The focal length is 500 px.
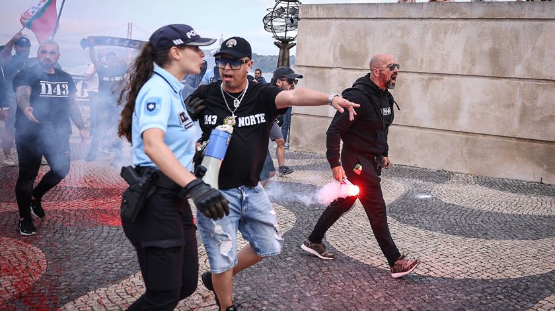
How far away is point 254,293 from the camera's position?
3773mm

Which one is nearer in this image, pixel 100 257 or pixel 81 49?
pixel 100 257

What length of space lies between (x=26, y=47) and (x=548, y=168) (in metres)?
9.24

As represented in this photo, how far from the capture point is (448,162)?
9562 millimetres

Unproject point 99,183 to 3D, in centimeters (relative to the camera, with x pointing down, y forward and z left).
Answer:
(41, 711, 254)

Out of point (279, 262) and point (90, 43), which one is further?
point (90, 43)

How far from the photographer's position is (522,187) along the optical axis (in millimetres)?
8484

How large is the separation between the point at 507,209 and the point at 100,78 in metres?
7.44

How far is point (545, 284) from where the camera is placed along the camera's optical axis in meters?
4.16

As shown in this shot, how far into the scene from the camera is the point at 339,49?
10.6m

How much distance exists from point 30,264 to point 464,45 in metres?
8.13

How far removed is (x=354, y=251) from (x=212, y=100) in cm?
236

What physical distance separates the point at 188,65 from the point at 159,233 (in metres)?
0.87

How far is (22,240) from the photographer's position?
4.62 metres

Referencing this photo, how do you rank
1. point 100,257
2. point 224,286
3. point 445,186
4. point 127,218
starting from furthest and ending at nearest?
1. point 445,186
2. point 100,257
3. point 224,286
4. point 127,218

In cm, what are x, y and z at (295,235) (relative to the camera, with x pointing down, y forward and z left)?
(84, 523, -19)

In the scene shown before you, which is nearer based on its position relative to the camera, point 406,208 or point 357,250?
point 357,250

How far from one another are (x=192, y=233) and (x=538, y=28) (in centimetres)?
822

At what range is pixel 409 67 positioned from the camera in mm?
9844

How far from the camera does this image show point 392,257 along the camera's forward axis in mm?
4191

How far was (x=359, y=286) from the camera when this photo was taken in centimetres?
401

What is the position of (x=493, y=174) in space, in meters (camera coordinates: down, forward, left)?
(0.35, 9.15, -3.97)

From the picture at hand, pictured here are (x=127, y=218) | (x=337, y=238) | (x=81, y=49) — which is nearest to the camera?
(x=127, y=218)
